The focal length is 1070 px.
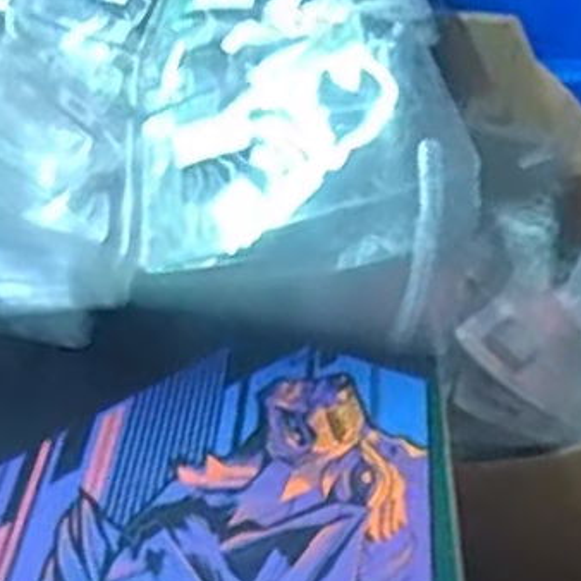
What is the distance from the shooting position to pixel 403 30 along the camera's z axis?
0.635 meters

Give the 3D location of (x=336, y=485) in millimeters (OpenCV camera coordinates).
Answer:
(21, 91, 497)

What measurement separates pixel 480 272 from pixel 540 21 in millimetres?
609

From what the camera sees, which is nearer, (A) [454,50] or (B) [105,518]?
(B) [105,518]

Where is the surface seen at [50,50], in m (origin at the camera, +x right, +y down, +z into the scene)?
(-0.149, -0.149, 0.671)

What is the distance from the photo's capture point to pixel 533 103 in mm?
1171

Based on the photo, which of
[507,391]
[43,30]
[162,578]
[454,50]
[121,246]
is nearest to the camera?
[162,578]

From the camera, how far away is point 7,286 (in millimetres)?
550

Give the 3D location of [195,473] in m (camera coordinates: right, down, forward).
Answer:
(-0.045, 0.087, 0.504)

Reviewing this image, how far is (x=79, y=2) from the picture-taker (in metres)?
0.752

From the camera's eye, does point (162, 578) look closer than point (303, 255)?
Yes

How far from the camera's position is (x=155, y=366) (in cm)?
60.1

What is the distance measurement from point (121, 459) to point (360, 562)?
127 mm

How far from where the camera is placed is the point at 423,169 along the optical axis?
1.751 feet

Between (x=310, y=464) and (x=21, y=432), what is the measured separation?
0.160 metres

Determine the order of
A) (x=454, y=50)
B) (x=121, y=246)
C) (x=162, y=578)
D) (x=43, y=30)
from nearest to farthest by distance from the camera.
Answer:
(x=162, y=578), (x=121, y=246), (x=43, y=30), (x=454, y=50)

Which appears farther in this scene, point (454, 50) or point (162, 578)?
point (454, 50)

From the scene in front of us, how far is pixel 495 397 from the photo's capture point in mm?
957

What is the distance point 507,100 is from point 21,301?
2.441ft

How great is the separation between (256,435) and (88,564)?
0.355ft

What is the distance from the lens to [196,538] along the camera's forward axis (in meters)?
0.472

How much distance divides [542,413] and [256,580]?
549 mm

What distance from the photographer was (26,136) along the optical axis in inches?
25.93
